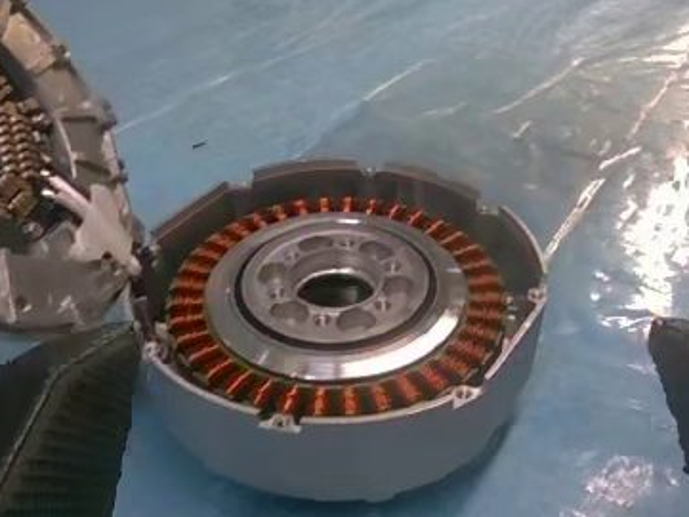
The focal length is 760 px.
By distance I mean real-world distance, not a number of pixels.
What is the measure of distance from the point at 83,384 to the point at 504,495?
11.5cm

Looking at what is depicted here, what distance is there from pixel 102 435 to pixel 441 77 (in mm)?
299

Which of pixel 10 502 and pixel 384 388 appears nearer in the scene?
pixel 10 502

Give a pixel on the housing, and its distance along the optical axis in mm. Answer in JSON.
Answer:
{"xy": [346, 321], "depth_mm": 164}

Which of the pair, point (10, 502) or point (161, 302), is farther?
point (161, 302)

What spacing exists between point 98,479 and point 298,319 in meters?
0.085

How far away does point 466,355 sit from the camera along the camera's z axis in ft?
0.508

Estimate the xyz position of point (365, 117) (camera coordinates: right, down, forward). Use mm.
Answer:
(9, -59, 322)

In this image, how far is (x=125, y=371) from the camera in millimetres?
94

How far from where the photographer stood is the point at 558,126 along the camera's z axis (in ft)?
1.037

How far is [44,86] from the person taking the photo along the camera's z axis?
166 mm

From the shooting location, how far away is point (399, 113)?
0.323 meters

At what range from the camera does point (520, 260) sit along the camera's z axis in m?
0.178

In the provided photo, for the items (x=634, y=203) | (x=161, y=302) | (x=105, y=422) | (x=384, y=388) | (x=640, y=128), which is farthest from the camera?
(x=640, y=128)

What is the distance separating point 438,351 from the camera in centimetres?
15.7

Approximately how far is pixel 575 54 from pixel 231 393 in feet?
0.983

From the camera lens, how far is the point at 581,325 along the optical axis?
21.6 centimetres

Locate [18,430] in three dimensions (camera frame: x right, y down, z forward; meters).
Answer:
(-0.031, 0.016, 0.069)
